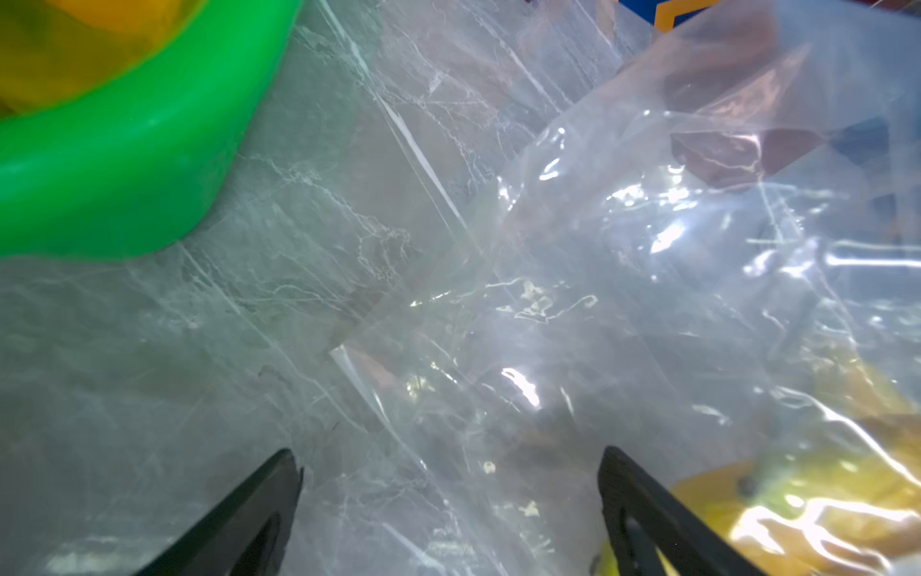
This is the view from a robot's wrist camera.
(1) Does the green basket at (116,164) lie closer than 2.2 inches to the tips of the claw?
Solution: Nope
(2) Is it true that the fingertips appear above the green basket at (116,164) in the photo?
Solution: Nope
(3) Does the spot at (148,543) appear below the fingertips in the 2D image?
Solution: Yep
